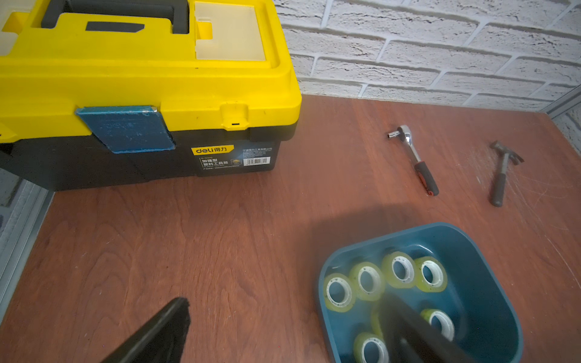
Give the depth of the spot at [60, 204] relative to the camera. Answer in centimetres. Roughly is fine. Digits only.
30
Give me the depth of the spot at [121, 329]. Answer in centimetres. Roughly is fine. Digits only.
25
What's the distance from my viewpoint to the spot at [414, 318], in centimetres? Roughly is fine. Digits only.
8
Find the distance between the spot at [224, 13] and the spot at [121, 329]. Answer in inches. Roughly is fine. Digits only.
15
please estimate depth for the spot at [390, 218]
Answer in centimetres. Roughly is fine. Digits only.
36
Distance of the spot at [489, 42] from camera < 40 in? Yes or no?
Yes
